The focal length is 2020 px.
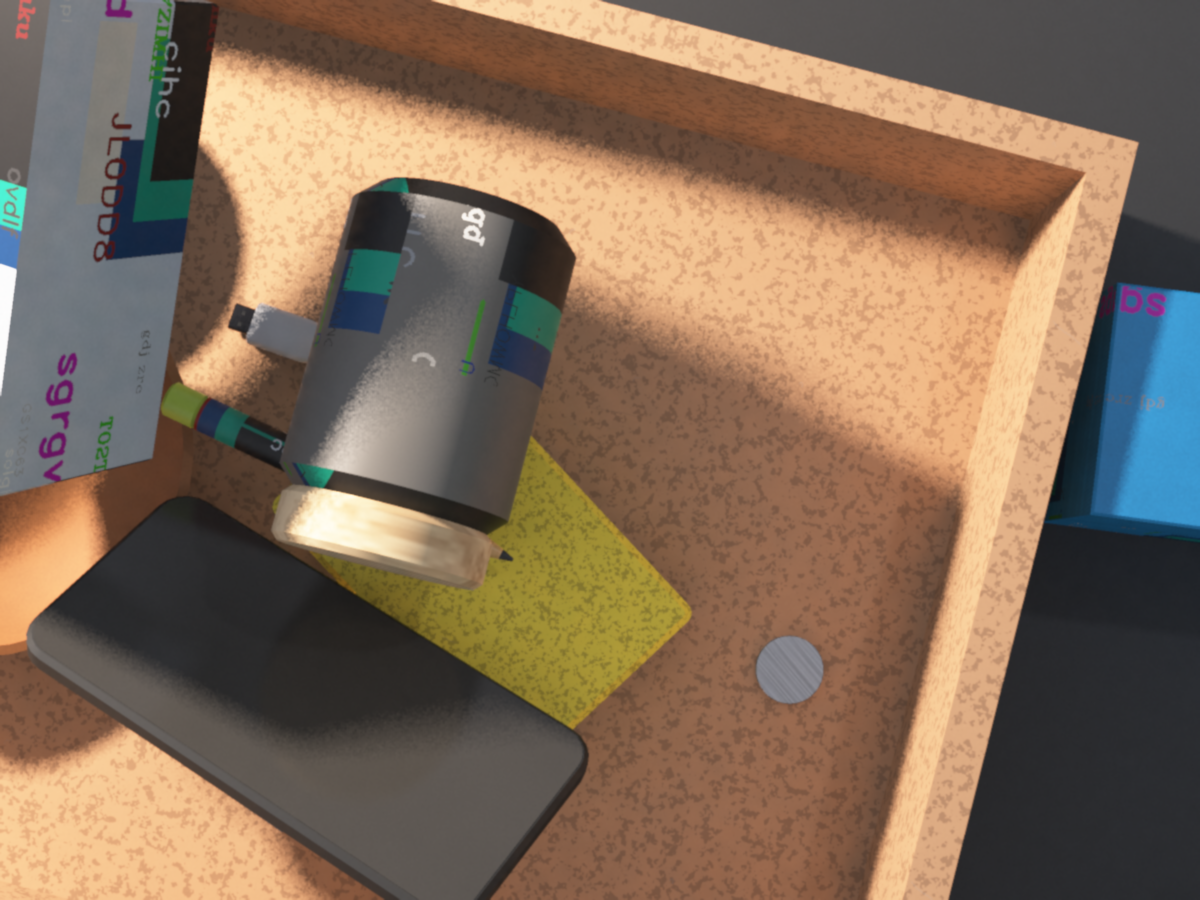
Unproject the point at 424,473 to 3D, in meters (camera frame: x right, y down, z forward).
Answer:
(-0.045, 0.006, 0.514)

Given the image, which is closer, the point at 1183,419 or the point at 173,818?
the point at 1183,419

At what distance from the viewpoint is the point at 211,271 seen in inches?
24.53

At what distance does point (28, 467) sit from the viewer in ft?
1.65

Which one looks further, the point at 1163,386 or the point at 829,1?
the point at 829,1

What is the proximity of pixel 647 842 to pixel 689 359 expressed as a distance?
14.8cm

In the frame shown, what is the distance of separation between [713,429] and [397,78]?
14.7 cm

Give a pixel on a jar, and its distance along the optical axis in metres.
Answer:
(423, 380), 0.515 metres

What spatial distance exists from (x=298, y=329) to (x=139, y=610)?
0.10m

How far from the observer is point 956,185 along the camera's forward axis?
1.989 ft

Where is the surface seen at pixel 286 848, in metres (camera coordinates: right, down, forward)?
(-0.095, 0.121, 0.611)

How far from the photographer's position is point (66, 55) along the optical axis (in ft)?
1.54

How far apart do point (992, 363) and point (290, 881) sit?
267 mm

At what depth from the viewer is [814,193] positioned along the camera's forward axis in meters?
0.62

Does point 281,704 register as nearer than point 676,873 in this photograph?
Yes

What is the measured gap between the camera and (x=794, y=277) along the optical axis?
62.3cm

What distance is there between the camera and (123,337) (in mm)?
521

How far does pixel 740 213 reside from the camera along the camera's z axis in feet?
2.05

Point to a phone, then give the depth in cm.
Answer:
(310,705), 55.0 cm
